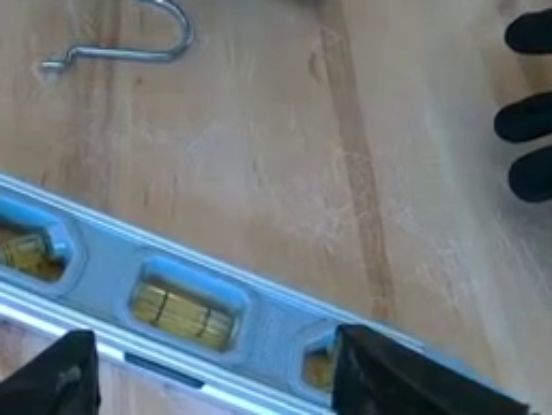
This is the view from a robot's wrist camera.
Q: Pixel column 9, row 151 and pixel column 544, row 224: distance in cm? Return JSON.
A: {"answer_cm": 22.0}
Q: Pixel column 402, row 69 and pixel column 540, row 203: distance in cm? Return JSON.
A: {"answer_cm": 8.5}
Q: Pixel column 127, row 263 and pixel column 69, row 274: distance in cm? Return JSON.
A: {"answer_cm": 1.9}
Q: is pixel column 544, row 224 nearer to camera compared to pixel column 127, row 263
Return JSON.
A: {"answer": false}
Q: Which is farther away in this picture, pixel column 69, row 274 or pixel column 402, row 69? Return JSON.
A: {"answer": "pixel column 402, row 69"}
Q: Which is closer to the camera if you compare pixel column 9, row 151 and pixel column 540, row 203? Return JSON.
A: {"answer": "pixel column 9, row 151"}
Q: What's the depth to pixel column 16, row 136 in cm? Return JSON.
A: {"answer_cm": 23.8}
